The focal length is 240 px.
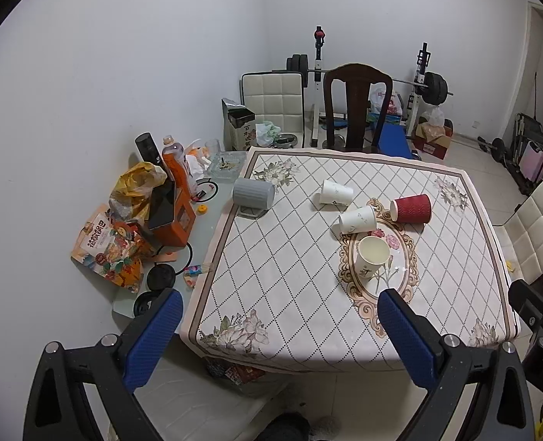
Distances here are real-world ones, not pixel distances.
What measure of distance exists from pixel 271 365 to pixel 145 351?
48.2cm

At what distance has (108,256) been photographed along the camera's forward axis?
485 mm

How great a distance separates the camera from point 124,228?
21.93 inches

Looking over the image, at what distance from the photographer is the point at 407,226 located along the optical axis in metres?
0.610

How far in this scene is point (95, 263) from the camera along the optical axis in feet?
1.505

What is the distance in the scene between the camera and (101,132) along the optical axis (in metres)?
0.475

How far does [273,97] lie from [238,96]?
23.2 cm

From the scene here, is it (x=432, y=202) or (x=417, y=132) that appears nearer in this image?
(x=432, y=202)

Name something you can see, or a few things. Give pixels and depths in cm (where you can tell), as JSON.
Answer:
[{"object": "orange box", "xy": [178, 221]}, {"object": "cream cup", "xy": [371, 256], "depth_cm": 48.1}, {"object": "dark wooden chair", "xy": [358, 105], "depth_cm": 122.4}, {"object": "grey ribbed mug", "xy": [252, 193], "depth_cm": 64.6}, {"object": "red ribbed cup", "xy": [411, 209], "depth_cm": 56.8}, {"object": "patterned table", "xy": [276, 267], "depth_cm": 57.5}]

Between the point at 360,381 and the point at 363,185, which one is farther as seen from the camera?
the point at 360,381

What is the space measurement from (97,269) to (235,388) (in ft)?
1.770

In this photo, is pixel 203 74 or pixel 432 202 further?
pixel 203 74

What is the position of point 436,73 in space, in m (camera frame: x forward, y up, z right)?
(1.673, 1.558, 1.723)

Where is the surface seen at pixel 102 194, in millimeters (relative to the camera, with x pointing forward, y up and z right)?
(515, 69, -452)

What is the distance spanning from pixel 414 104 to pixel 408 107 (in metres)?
0.124

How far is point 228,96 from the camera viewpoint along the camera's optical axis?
124.6cm

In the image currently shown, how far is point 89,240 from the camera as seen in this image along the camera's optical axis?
45.7 centimetres

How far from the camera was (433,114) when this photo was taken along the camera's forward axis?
172.3 cm
